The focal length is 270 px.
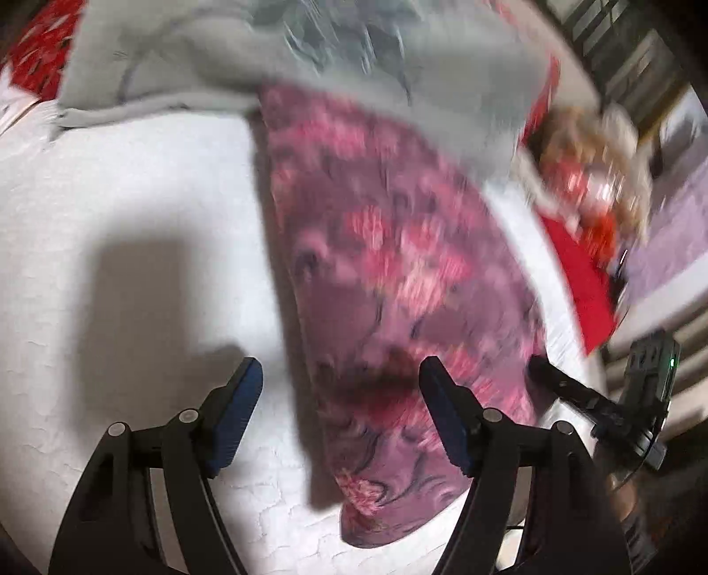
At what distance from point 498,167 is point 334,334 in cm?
38.2

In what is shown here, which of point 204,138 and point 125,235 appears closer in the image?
point 125,235

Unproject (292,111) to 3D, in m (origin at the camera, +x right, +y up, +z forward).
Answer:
(-0.041, 0.142, 0.180)

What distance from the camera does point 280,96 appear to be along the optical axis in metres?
0.185

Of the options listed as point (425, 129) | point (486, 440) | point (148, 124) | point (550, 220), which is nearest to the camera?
point (486, 440)

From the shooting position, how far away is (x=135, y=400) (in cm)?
10.1

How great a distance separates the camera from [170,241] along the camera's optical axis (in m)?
0.144

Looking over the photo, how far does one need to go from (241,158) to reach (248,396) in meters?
0.184

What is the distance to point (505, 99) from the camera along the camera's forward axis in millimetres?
247

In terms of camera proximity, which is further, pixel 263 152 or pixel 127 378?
pixel 263 152

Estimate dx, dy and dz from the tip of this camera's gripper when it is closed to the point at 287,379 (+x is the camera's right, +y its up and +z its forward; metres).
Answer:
(-0.030, -0.013, 0.011)

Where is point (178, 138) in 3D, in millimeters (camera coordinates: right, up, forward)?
(-142, 131, 177)

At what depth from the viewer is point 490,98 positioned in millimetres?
244

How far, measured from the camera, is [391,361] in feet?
0.409

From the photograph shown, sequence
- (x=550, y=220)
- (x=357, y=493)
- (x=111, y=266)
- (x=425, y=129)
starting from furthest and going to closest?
(x=550, y=220)
(x=425, y=129)
(x=111, y=266)
(x=357, y=493)

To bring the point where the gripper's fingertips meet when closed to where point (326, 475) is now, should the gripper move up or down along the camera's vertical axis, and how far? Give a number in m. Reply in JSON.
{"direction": "down", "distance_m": 0.066}

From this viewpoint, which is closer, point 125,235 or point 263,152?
point 125,235

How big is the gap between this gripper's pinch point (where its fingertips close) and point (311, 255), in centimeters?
5.5

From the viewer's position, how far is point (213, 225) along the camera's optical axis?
16.1 centimetres

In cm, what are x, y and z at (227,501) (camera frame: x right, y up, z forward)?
(-5.8, -10.6, 9.8)

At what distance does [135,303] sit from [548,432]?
19.7 centimetres

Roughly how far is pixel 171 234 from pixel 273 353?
9.9 cm

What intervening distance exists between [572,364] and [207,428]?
0.453 meters

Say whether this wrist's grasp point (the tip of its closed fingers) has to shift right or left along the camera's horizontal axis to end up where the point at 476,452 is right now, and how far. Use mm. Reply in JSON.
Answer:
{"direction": "right", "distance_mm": 39}

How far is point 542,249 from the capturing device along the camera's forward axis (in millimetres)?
375

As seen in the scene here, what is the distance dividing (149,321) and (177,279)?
1.19 inches

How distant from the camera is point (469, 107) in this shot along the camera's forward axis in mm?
251
